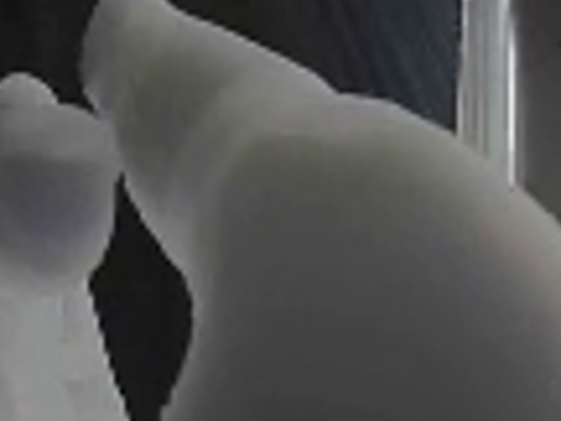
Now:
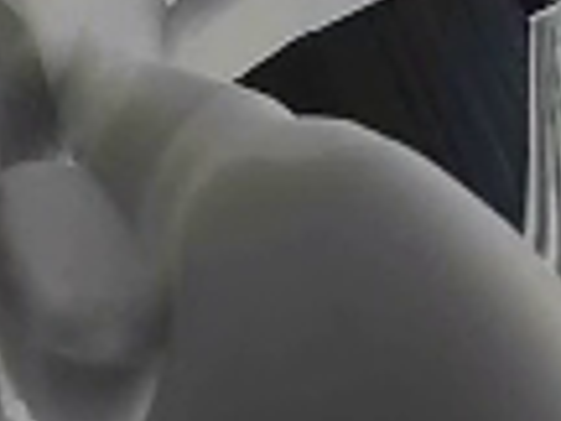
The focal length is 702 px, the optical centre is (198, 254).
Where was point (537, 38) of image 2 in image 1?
[471, 15]
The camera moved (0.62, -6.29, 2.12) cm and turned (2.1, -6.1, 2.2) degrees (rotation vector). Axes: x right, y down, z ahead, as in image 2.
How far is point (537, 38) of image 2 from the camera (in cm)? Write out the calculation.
Same point in image 1: (471, 15)
Lens distortion: too large to triangulate
Estimated depth ≈ 311.0 cm
